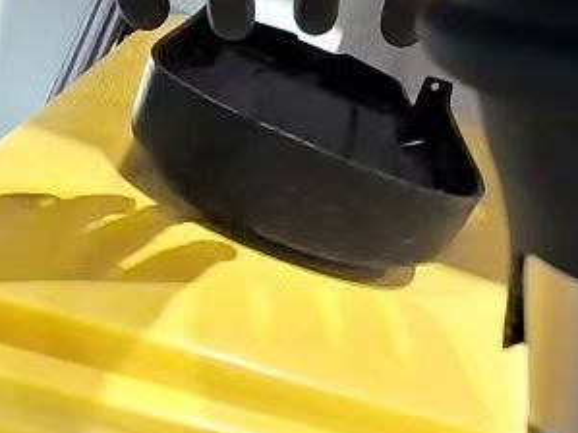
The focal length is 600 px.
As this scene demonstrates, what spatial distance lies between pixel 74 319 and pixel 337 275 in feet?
0.315

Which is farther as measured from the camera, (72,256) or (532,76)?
(72,256)

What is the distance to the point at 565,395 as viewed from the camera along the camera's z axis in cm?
7.2

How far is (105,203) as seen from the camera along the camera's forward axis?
19.3 cm

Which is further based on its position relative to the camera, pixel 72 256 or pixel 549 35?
pixel 72 256

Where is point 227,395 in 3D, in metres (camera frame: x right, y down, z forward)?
(-0.015, 0.042, 0.146)

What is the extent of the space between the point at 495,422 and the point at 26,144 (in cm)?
17.5

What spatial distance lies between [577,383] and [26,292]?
4.59 inches

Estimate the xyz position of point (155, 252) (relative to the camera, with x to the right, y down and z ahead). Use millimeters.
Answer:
(-39, 10, 178)

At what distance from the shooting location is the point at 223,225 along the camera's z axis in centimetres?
20.6

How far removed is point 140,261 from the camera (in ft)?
0.557

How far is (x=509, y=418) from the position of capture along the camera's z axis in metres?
0.166

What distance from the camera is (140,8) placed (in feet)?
0.559

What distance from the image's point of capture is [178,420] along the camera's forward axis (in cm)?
13.4

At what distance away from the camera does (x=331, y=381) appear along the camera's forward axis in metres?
0.153

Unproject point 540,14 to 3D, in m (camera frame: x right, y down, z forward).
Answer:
(0.022, -0.017, 0.052)

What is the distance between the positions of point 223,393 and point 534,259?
9.6 cm

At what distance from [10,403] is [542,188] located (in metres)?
0.116

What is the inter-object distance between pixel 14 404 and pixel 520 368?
146 millimetres

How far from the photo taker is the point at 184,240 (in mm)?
191

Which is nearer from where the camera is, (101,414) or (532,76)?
(532,76)
